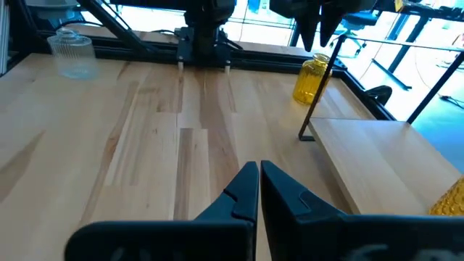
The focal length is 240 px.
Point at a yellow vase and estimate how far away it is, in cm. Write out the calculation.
Pixel: (315, 66)
Opposite edges: (299, 102), (320, 53)
Size in pixels = √((320 − 299)² + (102 − 53)²) = 53 px
Physical size ≈ 10.5 cm
Distance = focal length × physical size ÷ size in pixels = 240 × 10.5 ÷ 53 = 47.5 cm
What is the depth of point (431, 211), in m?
0.277
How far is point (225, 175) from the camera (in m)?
0.329
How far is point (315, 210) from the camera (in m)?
0.062
